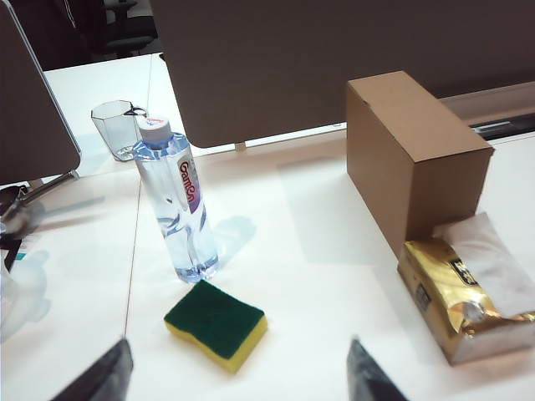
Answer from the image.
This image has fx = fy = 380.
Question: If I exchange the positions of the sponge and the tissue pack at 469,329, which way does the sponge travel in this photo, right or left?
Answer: right

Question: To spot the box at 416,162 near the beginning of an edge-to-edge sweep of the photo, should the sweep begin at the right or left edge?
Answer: right

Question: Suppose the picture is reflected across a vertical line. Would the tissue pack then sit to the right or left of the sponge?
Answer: left

